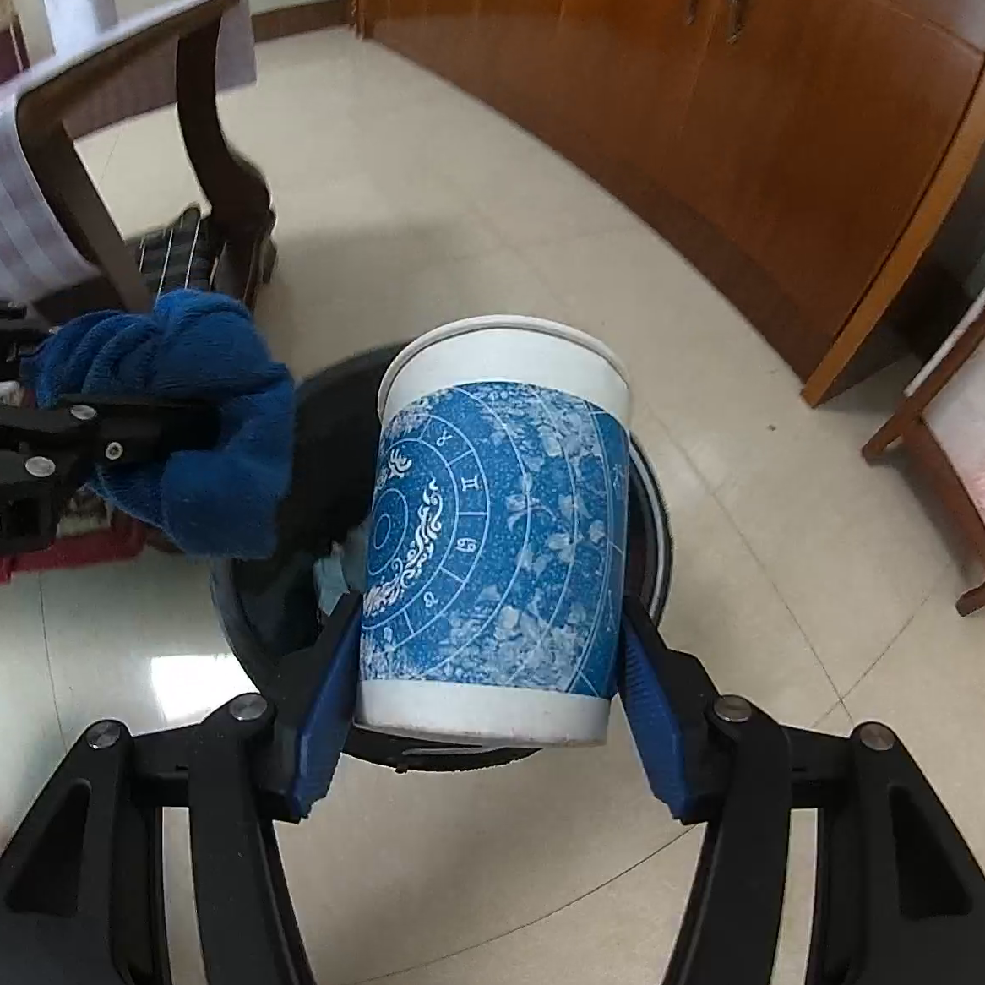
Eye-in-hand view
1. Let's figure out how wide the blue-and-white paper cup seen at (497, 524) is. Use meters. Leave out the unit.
0.053
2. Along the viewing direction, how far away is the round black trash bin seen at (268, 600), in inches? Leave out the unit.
11.1
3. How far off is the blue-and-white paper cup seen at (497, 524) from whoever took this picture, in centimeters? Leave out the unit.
9.1
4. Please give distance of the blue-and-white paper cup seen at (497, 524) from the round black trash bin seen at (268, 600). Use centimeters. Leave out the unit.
24.1
